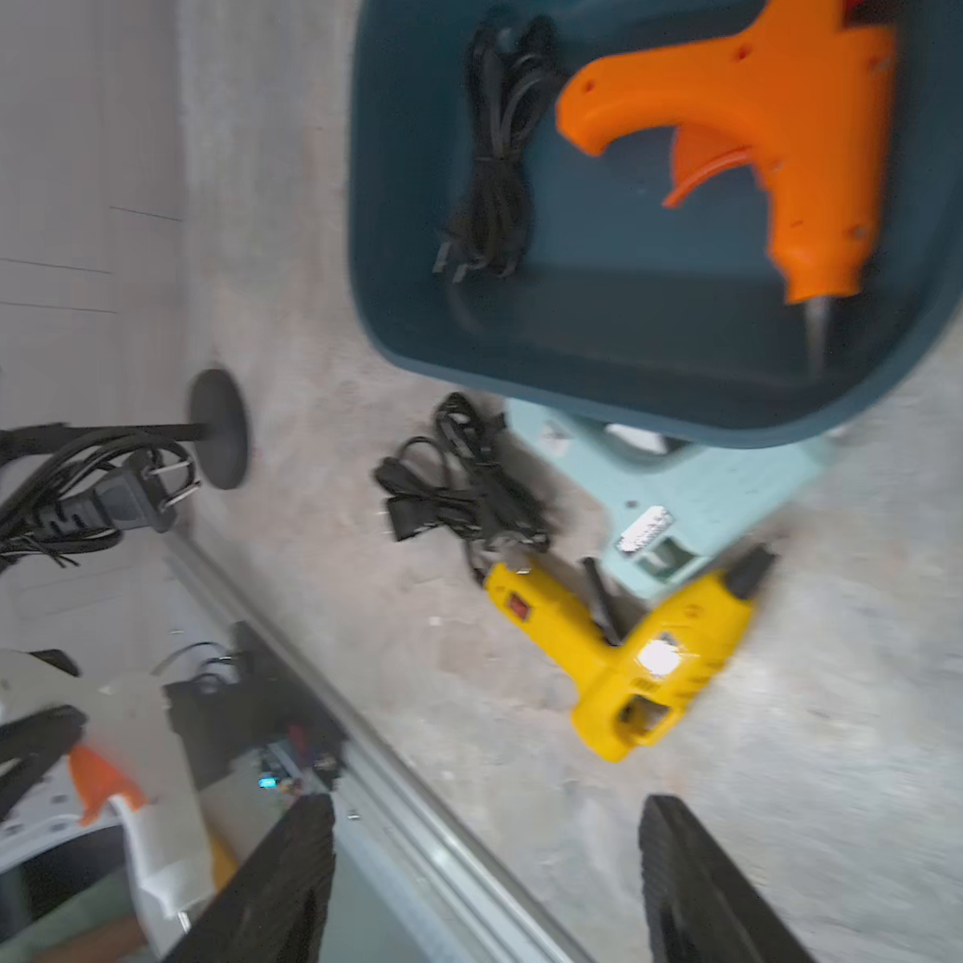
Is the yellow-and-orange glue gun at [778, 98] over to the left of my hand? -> nope
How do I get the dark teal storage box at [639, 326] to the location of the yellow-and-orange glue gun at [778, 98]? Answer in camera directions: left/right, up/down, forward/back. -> 0.9 in right, 1.7 in up, 3.0 in back
